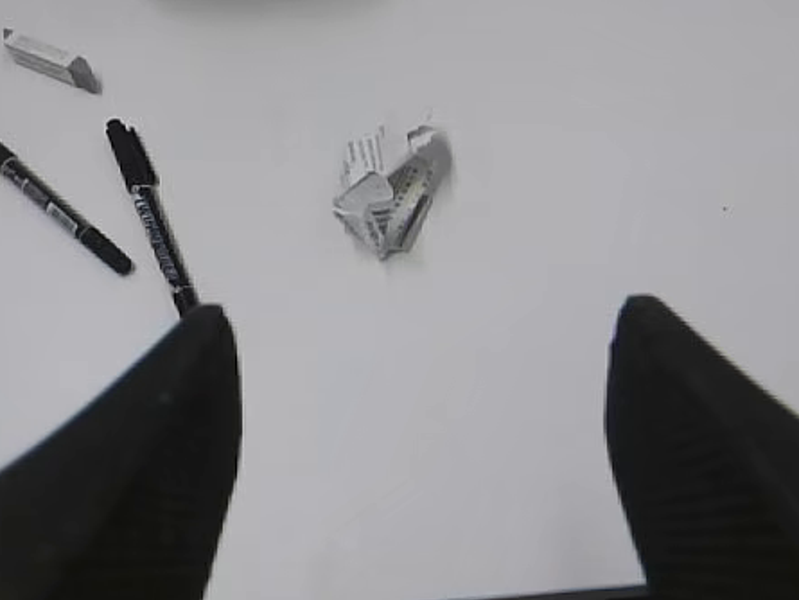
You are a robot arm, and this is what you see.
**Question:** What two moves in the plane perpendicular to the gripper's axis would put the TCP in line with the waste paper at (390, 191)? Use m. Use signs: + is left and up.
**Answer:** [0.012, -0.094]

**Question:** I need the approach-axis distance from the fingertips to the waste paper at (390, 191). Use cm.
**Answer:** 26.1

